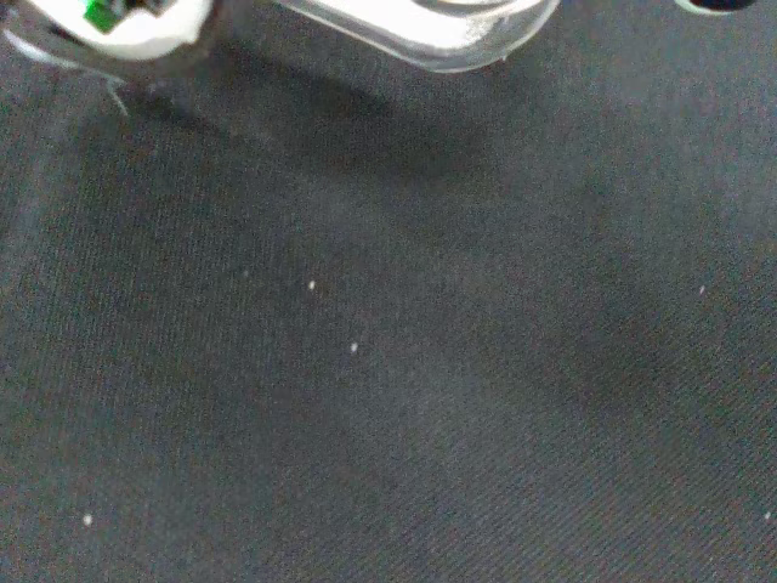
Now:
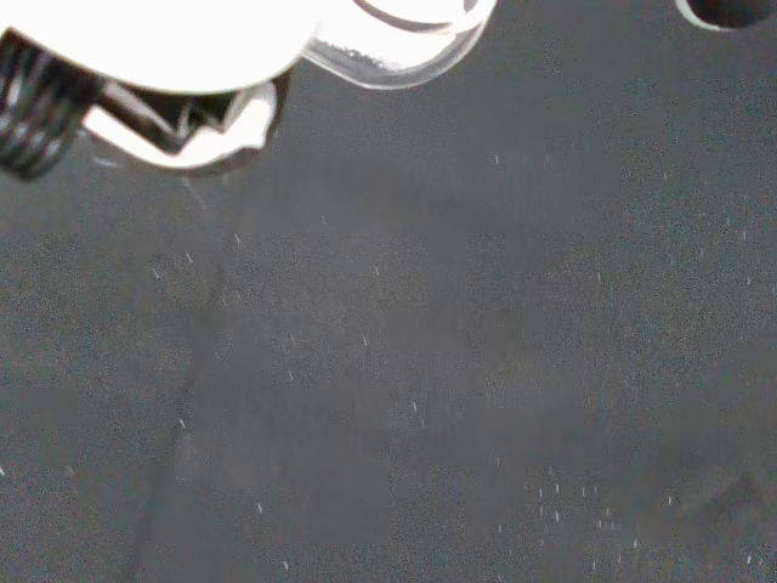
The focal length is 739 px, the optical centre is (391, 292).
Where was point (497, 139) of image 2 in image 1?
out of view
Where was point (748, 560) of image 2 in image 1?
out of view
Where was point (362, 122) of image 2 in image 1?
out of view
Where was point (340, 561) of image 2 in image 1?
[405, 298]
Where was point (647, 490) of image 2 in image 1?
out of view
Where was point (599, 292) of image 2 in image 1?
out of view
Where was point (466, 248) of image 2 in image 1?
out of view
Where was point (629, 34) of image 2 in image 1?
out of view
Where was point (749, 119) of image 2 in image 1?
out of view
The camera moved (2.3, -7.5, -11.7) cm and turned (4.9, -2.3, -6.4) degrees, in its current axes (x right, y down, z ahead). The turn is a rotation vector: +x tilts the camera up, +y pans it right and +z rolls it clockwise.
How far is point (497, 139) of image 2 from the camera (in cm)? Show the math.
Match in image 1: out of view, so can't triangulate
Depth by eye ~ 36.8 cm
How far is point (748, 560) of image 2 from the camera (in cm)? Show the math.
Match in image 1: out of view, so can't triangulate
Depth by eye ~ 27.9 cm
